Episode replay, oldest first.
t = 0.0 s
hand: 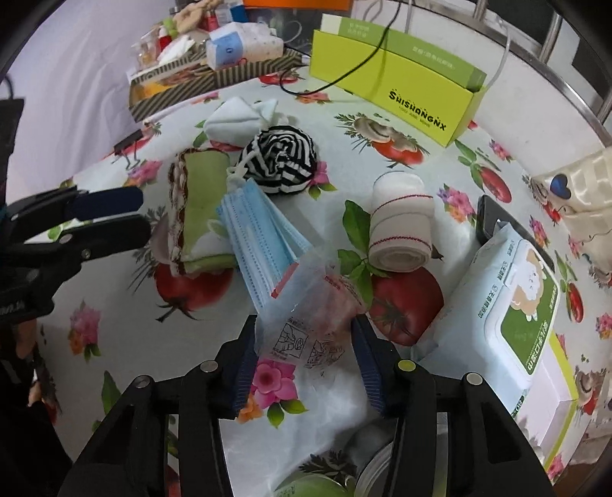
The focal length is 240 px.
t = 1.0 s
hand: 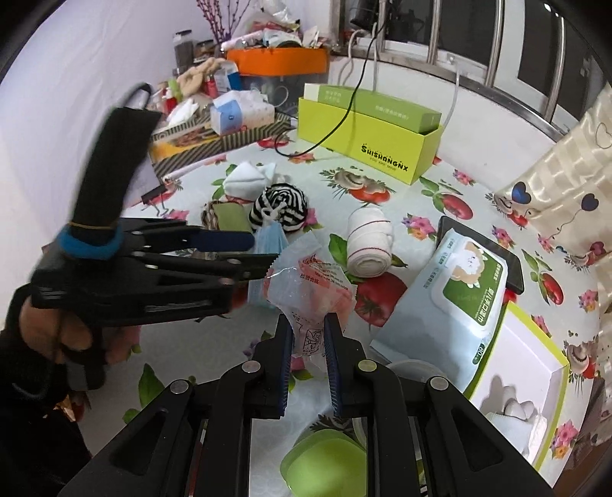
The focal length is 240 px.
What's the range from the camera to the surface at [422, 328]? 15 centimeters
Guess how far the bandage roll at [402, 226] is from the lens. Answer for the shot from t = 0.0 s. 14 centimeters
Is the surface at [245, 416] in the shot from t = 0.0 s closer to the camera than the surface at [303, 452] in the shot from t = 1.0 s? no
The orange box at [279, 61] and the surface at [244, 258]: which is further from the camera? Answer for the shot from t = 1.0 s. the orange box at [279, 61]
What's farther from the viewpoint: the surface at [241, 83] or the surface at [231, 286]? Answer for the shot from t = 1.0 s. the surface at [241, 83]
